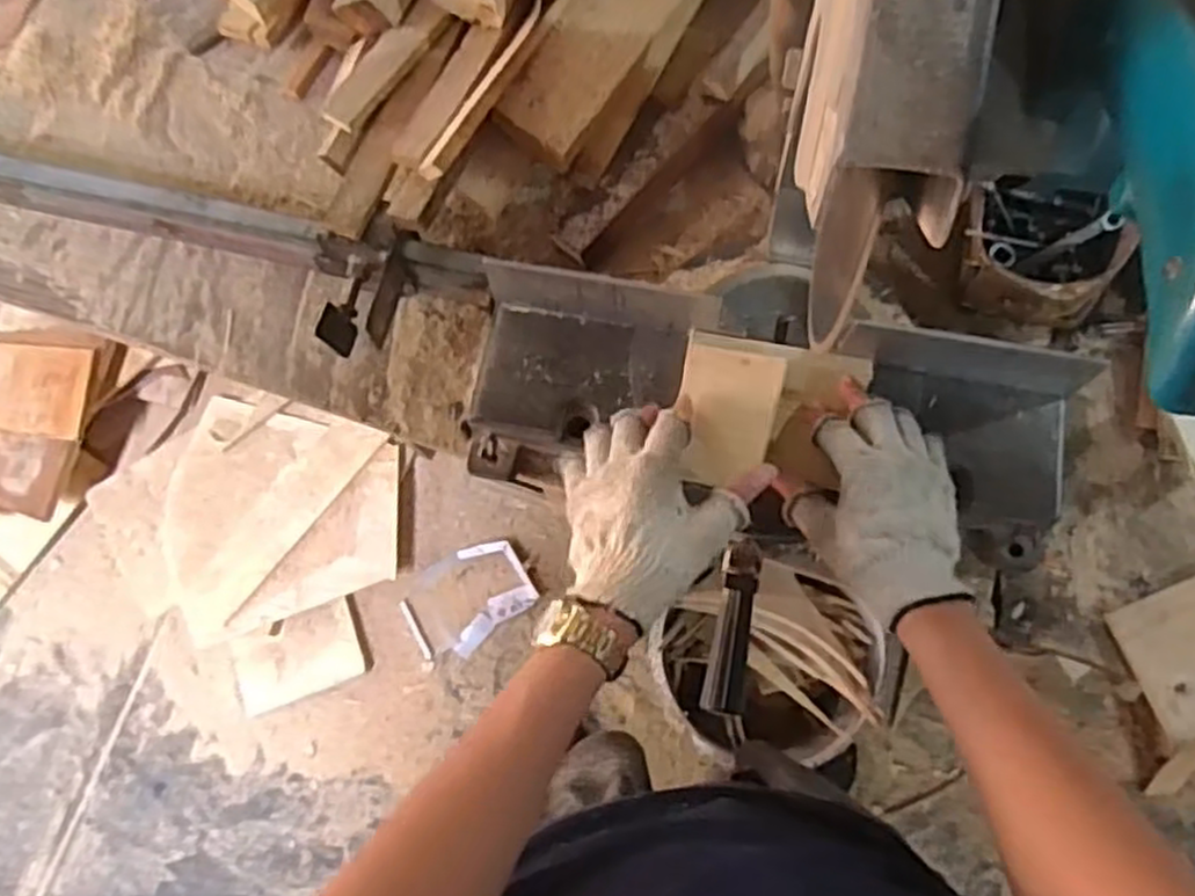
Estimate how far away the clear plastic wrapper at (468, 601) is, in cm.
144.0
